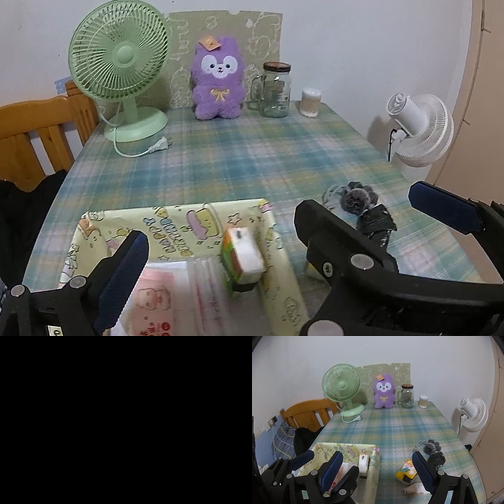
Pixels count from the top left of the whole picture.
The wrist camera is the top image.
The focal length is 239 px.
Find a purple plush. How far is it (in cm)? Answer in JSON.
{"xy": [217, 80], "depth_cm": 55.8}
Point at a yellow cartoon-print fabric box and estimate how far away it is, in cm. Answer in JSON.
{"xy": [175, 219], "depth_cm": 22.8}
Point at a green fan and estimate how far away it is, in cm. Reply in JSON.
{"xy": [121, 72], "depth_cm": 39.4}
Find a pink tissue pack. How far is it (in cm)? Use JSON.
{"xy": [154, 308], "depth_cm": 19.2}
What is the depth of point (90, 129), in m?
0.610
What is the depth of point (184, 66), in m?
0.612
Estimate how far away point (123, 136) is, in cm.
52.3
